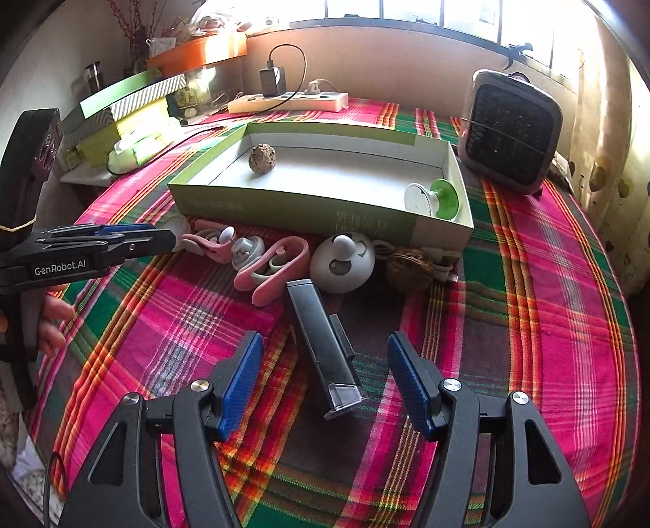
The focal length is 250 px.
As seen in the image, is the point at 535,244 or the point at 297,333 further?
the point at 535,244

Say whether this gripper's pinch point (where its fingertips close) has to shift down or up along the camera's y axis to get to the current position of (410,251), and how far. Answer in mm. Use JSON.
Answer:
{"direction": "up", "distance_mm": 49}

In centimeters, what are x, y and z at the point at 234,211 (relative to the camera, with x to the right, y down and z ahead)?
(-7.0, -4.8, 18.4)

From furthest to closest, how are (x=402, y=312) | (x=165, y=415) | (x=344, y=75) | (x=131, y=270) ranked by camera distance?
(x=344, y=75), (x=131, y=270), (x=402, y=312), (x=165, y=415)

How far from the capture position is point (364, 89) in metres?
0.486

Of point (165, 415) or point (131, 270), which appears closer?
point (165, 415)

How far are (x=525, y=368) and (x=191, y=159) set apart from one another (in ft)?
1.389

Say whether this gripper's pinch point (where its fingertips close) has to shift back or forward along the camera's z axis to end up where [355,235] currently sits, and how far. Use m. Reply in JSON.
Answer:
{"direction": "forward", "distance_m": 0.021}

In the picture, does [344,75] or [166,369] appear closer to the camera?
[166,369]

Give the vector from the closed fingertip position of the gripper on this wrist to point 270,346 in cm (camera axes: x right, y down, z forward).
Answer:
(-3.0, 0.4, 0.0)

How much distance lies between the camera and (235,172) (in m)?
0.244

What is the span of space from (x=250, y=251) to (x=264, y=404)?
0.295 ft

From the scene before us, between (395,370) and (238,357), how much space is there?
6.6 cm

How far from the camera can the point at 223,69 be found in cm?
45.5

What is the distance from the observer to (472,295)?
14.2 cm

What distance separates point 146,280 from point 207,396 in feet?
0.461

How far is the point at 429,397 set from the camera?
0.068 meters

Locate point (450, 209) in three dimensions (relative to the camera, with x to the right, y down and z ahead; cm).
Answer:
(9.7, -4.8, 16.9)

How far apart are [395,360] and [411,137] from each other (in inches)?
8.94

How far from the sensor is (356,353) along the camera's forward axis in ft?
0.413

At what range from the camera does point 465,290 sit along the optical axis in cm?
14.5

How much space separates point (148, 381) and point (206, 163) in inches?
8.15

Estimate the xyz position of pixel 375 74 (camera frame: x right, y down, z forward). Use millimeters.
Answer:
(124, -471, 449)

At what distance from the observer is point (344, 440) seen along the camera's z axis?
0.097 metres

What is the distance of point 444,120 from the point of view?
1.277 feet

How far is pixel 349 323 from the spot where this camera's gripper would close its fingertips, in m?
0.018

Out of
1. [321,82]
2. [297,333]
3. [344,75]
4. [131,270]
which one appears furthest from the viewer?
[344,75]
